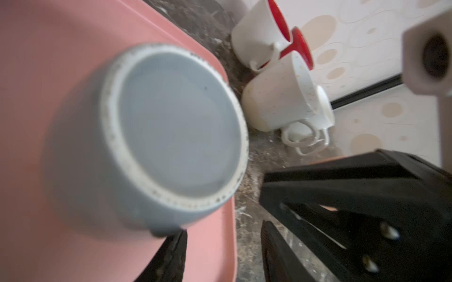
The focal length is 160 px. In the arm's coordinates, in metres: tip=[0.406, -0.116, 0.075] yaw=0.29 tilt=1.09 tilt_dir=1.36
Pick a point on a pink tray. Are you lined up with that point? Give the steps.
Pink tray: pixel (60, 37)
Spot straight below the gripper: (173, 228)
Gap right in the picture ≈ -0.109 m
Gap up in the picture ≈ 0.122 m
Picture right, in the arm's axes = (cos(yaw), sin(yaw)) = (cos(0.29), sin(0.29)) = (0.958, 0.286)
Picture up, in the arm's axes = (-sin(yaw), cos(yaw)) = (-0.286, 0.958)
Move = gap right · picture right + gap up · picture up = -0.109 · (0.958, 0.286) + 0.122 · (-0.286, 0.958) = (-0.139, 0.086) m
Target = tip + move = (0.406, -0.116) + (-0.139, 0.086) = (0.267, -0.030) m
Length of the move = √((-0.139)² + 0.086²) = 0.163 m
Lined up (within 0.02 m)? 0.163 ≥ 0.02, so no
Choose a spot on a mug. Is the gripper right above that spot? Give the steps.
Mug: pixel (261, 35)
Spot straight below the gripper: (173, 228)
Gap right in the picture ≈ 0.086 m
Gap up in the picture ≈ 0.257 m
Picture right, in the arm's axes = (cos(yaw), sin(yaw)) = (cos(0.29), sin(0.29)) = (0.958, 0.286)
Picture up, in the arm's axes = (-sin(yaw), cos(yaw)) = (-0.286, 0.958)
Move = gap right · picture right + gap up · picture up = 0.086 · (0.958, 0.286) + 0.257 · (-0.286, 0.958) = (0.009, 0.271) m
Target = tip + move = (0.406, -0.116) + (0.009, 0.271) = (0.415, 0.155) m
Length of the move = √(0.009² + 0.271²) = 0.271 m
Lined up (within 0.02 m)? 0.271 ≥ 0.02, so no
